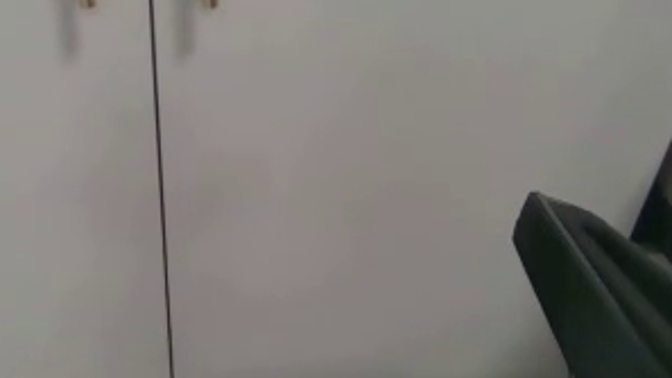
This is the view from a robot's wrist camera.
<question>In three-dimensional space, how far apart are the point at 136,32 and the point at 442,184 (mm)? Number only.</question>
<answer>269</answer>
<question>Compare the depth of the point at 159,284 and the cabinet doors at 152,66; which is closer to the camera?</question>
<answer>cabinet doors at 152,66</answer>
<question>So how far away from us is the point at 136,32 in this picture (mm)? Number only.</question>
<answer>506</answer>
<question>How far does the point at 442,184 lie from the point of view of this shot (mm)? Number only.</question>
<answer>620</answer>
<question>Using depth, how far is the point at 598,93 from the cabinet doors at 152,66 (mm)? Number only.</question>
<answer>328</answer>
